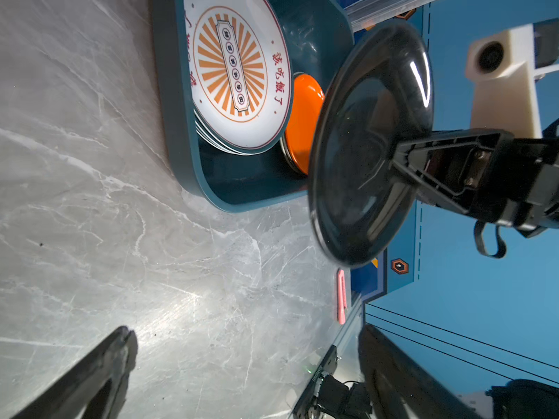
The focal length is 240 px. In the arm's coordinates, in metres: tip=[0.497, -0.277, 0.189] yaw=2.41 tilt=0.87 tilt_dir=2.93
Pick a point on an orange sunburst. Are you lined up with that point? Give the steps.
Orange sunburst: pixel (238, 76)
Where the gripper would land, going straight down: (105, 255)
Gap right in the picture ≈ 0.136 m
Gap up in the picture ≈ 0.177 m
Picture right, in the arm's axes = (cos(yaw), sin(yaw)) = (cos(2.41), sin(2.41)) = (-0.744, 0.668)
Picture up, in the arm's axes = (-sin(yaw), cos(yaw)) = (-0.668, -0.744)
Move = gap right × picture right + gap up × picture up = 0.136 × (-0.744, 0.668) + 0.177 × (-0.668, -0.744) = (-0.219, -0.041) m
Goal = tip + move = (0.497, -0.277) + (-0.219, -0.041) = (0.278, -0.318) m
Length of the move = √((-0.219)² + (-0.041)²) = 0.223 m
Lined up (within 0.02 m)? 0.223 ≥ 0.02, so no
